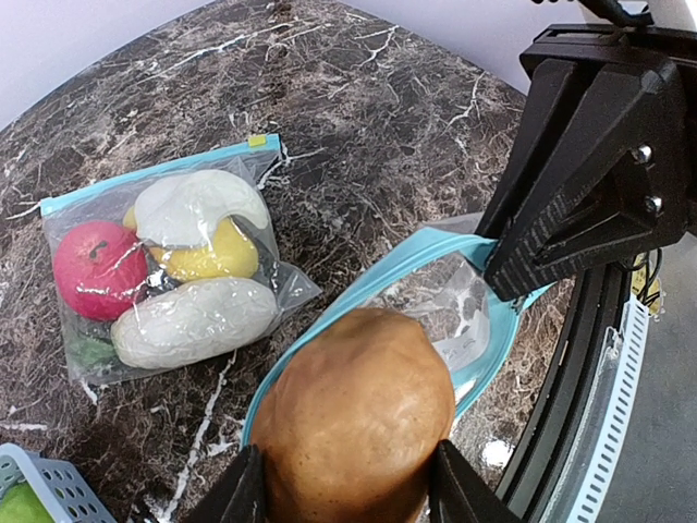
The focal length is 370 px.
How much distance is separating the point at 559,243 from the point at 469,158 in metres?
0.34

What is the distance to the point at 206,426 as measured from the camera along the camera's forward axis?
0.24 metres

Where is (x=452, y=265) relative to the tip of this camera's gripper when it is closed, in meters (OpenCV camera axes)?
(0.034, -0.053, 0.025)

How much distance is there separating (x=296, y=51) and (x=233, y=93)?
133 mm

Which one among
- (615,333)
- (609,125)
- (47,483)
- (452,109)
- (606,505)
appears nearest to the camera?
(609,125)

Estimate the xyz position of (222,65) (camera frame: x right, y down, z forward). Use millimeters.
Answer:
(-156, -264, 438)

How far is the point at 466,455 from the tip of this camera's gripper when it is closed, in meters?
0.22

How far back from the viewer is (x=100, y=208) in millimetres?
259

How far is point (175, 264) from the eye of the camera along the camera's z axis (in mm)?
250

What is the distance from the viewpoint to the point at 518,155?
0.354 feet

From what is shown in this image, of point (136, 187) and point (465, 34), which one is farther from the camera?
point (465, 34)

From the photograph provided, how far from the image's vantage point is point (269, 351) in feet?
0.92

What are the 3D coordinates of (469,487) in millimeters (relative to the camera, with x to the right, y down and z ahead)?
(27, 47, 65)

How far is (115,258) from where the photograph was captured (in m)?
0.23

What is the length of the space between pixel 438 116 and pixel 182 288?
376mm

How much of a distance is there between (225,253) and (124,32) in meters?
0.50

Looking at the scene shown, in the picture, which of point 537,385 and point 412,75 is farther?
point 412,75

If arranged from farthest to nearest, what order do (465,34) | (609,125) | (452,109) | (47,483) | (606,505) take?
1. (465,34)
2. (452,109)
3. (606,505)
4. (47,483)
5. (609,125)

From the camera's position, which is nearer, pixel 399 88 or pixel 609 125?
pixel 609 125

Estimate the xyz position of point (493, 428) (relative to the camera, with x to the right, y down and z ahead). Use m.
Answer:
(0.129, 0.138, 0.273)

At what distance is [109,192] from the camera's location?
27.0 centimetres

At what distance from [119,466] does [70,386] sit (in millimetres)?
77

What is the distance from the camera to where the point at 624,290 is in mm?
364

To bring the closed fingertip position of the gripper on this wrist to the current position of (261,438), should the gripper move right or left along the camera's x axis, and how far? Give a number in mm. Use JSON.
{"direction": "left", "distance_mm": 24}

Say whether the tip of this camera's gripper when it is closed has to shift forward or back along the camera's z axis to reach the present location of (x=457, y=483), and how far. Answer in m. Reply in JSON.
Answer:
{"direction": "back", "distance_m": 0.026}

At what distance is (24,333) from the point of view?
0.802ft

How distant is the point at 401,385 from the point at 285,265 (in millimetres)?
183
